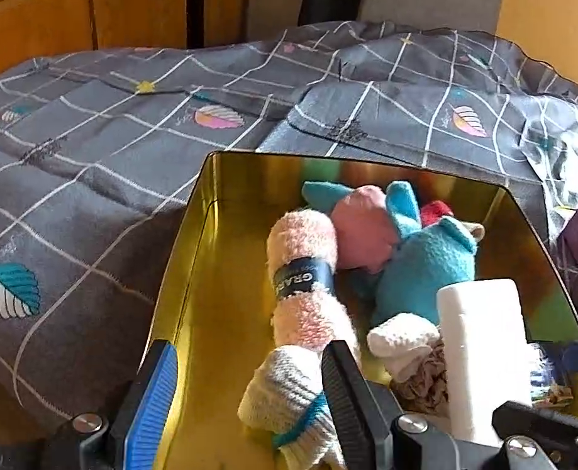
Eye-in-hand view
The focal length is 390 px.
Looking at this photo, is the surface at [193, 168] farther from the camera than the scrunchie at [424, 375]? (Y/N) Y
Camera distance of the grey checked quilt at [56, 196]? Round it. 13 inches
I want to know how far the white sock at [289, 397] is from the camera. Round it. 6 inches
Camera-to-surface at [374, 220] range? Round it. 10 inches
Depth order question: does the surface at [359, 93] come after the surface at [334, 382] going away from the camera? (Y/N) Y
